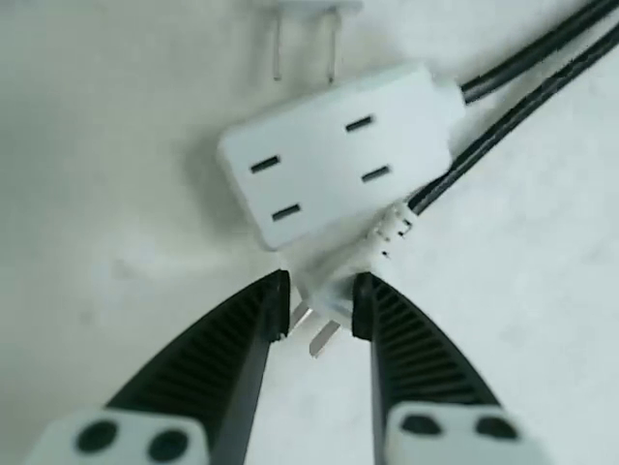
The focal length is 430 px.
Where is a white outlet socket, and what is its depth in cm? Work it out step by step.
Location: (330, 154)
Edge pixels: (236, 194), (464, 116)
Size in the image = sqrt((464 - 236)^2 + (194 - 116)^2) = 241 px
True size ≈ 5.6 cm
Distance from the camera = focal length * true size / size in the image = 430 * 5.6 / 241 = 10.0 cm
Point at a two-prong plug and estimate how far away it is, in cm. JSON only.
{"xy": [332, 279], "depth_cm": 12.9}
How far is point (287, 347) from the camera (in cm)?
14.2
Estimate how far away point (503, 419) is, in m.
0.075
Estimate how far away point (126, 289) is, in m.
0.133
